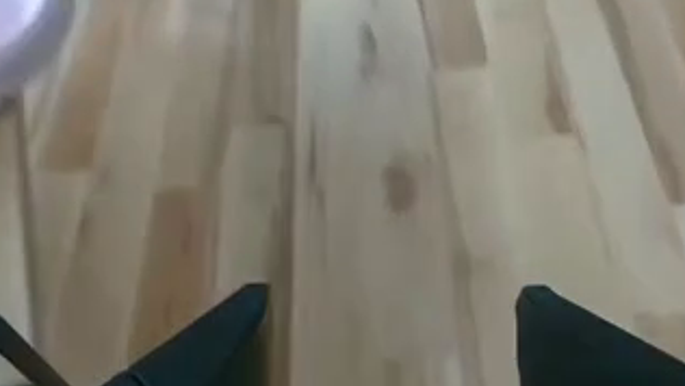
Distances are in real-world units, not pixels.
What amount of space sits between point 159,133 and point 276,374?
0.191m

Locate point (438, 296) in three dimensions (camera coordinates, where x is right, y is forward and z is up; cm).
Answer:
(5.3, 39.1, -5.7)

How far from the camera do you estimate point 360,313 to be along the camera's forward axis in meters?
0.387

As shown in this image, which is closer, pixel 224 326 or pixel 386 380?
pixel 224 326

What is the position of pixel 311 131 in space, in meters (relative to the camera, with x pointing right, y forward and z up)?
(-0.021, 0.466, 0.041)

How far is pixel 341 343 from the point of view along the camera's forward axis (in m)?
0.377

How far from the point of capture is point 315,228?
16.59 inches

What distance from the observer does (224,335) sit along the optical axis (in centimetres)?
8.6

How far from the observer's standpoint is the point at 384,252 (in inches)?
16.09

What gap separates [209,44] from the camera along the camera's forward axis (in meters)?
0.522

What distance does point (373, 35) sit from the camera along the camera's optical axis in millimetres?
518

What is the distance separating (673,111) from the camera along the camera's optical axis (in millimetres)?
461

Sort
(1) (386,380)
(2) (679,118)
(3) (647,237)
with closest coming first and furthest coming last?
(1) (386,380)
(3) (647,237)
(2) (679,118)

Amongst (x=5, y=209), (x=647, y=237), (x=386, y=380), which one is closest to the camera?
(x=5, y=209)

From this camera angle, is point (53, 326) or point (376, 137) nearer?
point (53, 326)

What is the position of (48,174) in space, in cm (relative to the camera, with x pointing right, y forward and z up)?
(-19.1, 45.6, 1.2)

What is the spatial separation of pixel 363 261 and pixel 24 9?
220 millimetres

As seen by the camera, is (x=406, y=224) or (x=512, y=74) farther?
(x=512, y=74)

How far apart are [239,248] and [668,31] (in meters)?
0.344

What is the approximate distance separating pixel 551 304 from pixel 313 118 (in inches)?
15.18

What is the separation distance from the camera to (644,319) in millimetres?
376

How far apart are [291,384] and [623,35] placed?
34.3cm

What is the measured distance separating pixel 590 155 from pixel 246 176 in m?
0.218
